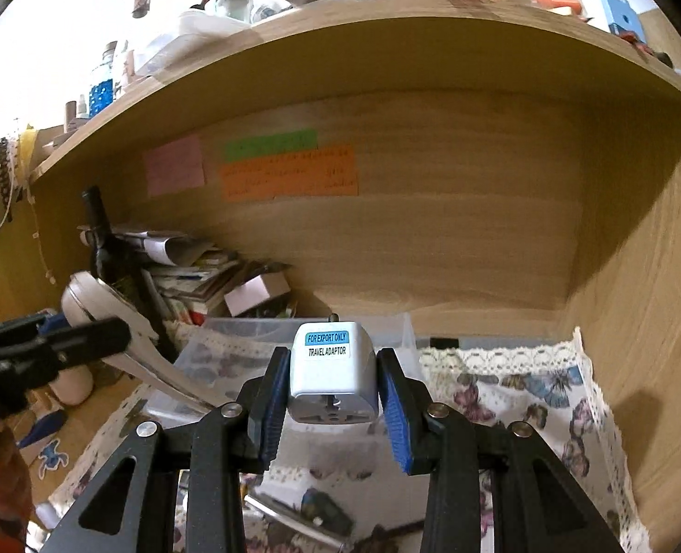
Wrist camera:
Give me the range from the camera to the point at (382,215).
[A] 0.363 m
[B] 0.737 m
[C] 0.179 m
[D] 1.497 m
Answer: [A] 0.363 m
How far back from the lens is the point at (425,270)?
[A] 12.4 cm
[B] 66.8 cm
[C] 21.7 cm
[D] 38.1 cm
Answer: [D] 38.1 cm
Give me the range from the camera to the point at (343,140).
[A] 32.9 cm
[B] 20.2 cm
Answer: [A] 32.9 cm
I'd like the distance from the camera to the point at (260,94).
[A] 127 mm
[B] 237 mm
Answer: [B] 237 mm
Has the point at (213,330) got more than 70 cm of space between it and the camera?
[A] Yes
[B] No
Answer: [B] No
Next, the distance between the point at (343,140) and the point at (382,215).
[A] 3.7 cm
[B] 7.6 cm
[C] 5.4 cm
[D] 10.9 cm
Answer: [D] 10.9 cm
